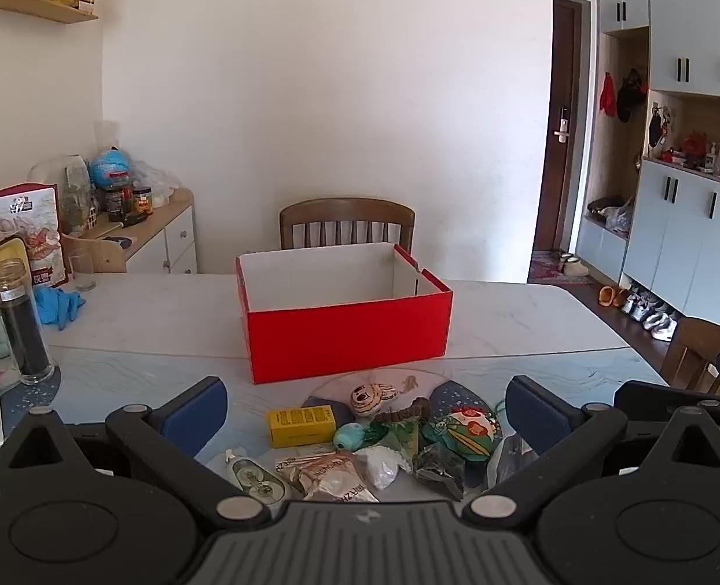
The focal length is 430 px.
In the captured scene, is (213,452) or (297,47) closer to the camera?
(213,452)

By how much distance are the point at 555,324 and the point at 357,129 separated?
976 mm

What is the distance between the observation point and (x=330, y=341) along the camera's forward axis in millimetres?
561

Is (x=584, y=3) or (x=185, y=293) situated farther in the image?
(x=584, y=3)

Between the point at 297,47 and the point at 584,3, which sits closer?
the point at 297,47

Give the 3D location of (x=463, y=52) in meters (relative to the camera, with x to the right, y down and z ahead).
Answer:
(0.356, -0.828, 1.302)

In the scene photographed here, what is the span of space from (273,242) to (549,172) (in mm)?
2512

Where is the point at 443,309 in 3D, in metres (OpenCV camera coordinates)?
(0.116, 0.024, 0.596)

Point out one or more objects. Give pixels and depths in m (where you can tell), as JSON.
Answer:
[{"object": "yellow box", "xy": [301, 425], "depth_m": 0.449}, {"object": "white packet", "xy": [379, 463], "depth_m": 0.407}, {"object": "teal toy", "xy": [351, 436], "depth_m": 0.449}, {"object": "floral pouch", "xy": [463, 432], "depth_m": 0.430}, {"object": "tall glass jar", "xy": [20, 323]}, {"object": "empty red box", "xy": [348, 334], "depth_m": 0.563}]

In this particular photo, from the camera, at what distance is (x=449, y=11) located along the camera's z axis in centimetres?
123.6

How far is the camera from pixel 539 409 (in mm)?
110

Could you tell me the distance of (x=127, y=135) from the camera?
4.338 ft

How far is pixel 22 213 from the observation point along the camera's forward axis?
0.69 metres

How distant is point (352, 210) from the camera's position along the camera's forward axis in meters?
1.44

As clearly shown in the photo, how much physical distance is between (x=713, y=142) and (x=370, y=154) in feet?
7.37

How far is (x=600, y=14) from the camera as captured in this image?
7.812 ft

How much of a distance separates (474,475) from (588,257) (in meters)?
3.10

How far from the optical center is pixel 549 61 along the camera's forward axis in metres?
1.32
